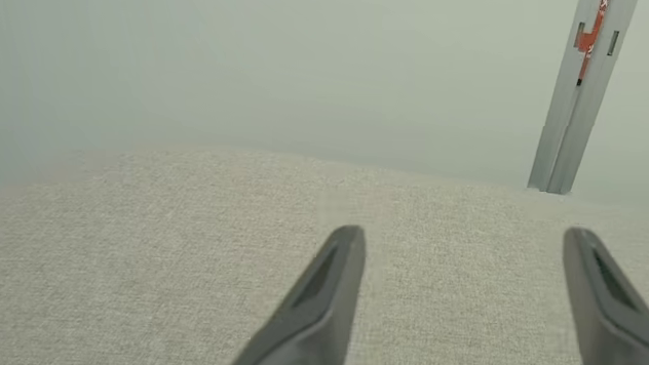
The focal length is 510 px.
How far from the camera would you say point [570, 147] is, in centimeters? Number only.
73.1
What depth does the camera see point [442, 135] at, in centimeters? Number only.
76.7
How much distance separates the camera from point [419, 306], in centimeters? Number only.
29.2
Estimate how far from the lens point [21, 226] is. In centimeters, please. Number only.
37.2
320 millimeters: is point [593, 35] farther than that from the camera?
Yes.
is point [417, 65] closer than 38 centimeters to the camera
No.
